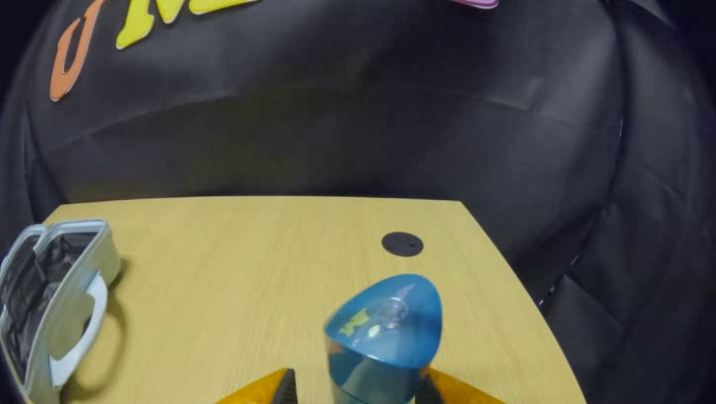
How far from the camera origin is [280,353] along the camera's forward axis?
250 mm

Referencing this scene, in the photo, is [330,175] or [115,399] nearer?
[115,399]

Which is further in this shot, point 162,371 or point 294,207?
point 294,207

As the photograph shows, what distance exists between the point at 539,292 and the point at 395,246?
2.057ft

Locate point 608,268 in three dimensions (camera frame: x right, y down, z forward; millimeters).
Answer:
(625, 148, 612)

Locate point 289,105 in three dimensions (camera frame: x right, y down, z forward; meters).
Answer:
(-0.114, -0.193, 0.533)

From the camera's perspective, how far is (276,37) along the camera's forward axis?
47.1cm

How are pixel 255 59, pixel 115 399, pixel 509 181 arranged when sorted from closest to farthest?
pixel 115 399 → pixel 255 59 → pixel 509 181

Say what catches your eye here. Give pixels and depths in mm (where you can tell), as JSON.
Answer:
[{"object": "blue cap", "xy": [380, 337], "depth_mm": 93}, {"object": "suitcase", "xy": [55, 307]}]

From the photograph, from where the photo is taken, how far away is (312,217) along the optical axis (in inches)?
19.44

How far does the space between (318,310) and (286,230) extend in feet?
0.593

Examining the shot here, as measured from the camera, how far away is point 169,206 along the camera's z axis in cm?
52.4

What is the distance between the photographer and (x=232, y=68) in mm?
495

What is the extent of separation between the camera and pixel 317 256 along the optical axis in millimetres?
397

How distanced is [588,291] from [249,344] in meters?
0.818

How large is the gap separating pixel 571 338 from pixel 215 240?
911 mm

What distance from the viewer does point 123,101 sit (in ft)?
1.671

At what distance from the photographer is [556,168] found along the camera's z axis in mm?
601
